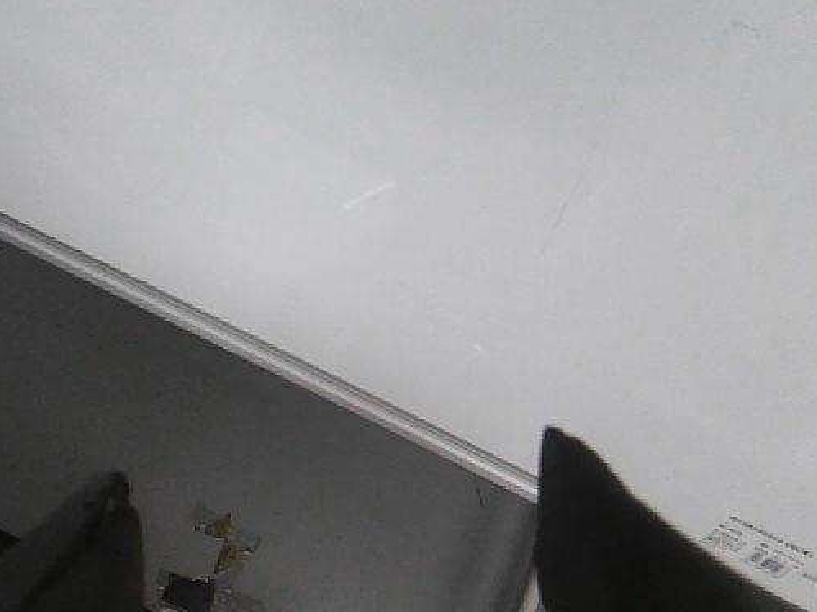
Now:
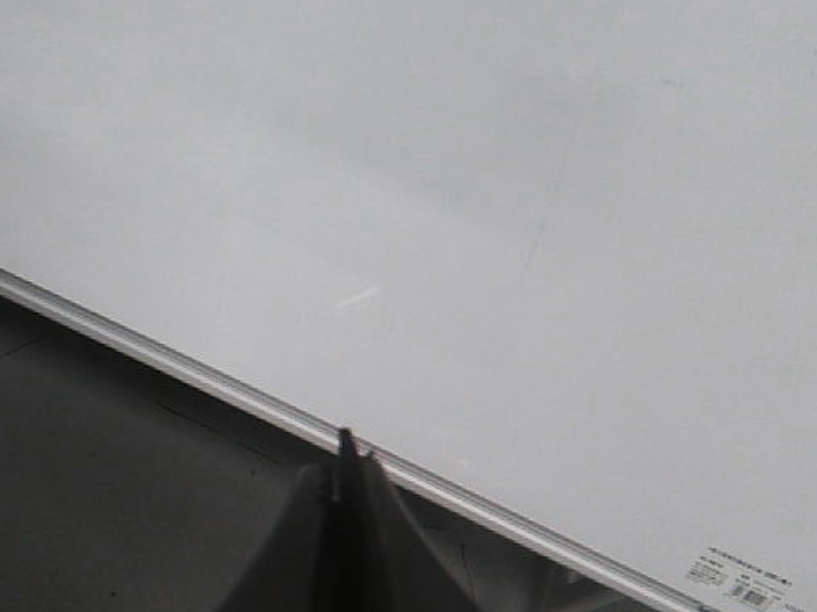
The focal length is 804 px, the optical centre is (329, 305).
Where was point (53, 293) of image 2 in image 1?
[34, 229]
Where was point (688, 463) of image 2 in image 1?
[716, 436]
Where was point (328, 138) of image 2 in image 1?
[332, 74]
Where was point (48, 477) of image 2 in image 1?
[57, 369]
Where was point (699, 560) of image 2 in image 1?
[718, 527]
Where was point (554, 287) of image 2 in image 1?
[584, 250]
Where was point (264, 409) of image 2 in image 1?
[263, 358]
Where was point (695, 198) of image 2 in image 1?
[756, 161]
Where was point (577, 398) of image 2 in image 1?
[601, 365]
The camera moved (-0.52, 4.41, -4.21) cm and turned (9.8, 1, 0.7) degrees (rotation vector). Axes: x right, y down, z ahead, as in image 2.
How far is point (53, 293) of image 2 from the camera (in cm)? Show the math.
Same point in image 1: (34, 229)
Lens distortion: small
With the camera's turn undone = (34, 229) rotated by (-9.8, -1, -0.7) degrees = (18, 371)
Disparity in y = 371 - 293 = 78 px
Pixels from centre = 371 - 305 = 66 px
Depth = (focal length * move down - pixels from centre * move ahead) / disparity = (804 * 4.41 - 66 * (-4.21)) / 78 = (3545.64 - (-277.86)) / 78 = 3823.5 / 78 = 49.0 cm
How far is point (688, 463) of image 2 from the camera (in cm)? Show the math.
Same point in image 1: (716, 436)
Lens distortion: small
With the camera's turn undone = (716, 436) rotated by (-9.8, -1, -0.7) degrees = (718, 576)
Disparity in y = 576 - 463 = 113 px
Pixels from centre = 576 - 305 = 271 px
Depth = (focal length * move down - pixels from centre * move ahead) / disparity = (804 * 4.41 - 271 * (-4.21)) / 113 = (3545.64 - (-1140.91)) / 113 = 4686.55 / 113 = 41.5 cm
